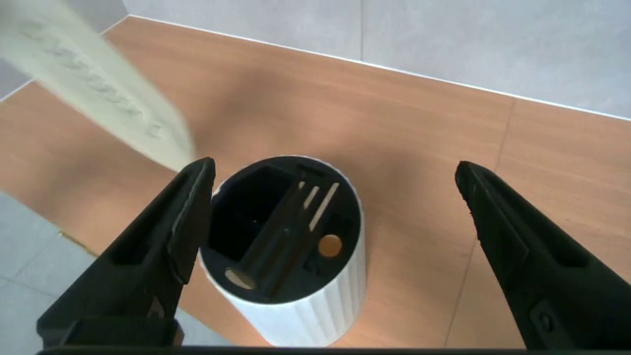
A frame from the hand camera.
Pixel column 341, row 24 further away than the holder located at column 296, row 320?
yes
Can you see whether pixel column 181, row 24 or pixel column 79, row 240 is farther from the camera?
pixel column 181, row 24
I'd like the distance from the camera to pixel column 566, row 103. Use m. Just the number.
0.545
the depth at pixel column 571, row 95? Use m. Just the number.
0.532
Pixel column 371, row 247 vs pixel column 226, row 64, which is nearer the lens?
pixel column 371, row 247
